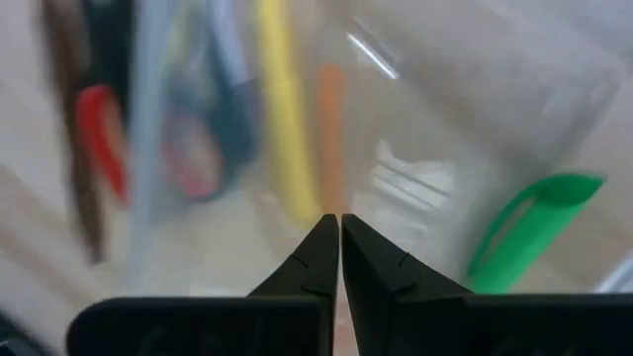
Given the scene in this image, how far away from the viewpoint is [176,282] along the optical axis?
17.1 centimetres

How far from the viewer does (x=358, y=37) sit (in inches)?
4.10

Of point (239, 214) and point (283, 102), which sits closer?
point (283, 102)

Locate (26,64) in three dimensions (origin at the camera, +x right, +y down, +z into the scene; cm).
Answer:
(-13.1, -5.2, 14.5)

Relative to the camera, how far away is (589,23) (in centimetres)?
8.8

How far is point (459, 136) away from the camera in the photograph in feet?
0.350

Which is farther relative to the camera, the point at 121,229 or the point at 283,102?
the point at 121,229

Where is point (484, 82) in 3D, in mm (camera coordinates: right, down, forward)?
(53, -30, 99)

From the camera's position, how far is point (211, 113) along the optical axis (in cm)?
13.0

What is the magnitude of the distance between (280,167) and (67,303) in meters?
0.187

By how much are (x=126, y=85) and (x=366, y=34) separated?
10.5 centimetres

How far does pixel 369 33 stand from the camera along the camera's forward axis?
0.103 metres

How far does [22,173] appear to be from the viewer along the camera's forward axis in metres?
0.172

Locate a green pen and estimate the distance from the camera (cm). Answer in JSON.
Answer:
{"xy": [529, 222], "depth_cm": 11.0}

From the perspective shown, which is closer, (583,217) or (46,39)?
(583,217)

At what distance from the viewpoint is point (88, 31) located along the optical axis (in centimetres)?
13.1

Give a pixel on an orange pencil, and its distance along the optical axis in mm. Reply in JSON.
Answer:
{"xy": [331, 119], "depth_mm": 116}

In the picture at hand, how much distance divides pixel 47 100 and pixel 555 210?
0.215 m

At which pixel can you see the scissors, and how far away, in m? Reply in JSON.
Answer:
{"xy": [100, 139], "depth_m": 0.149}
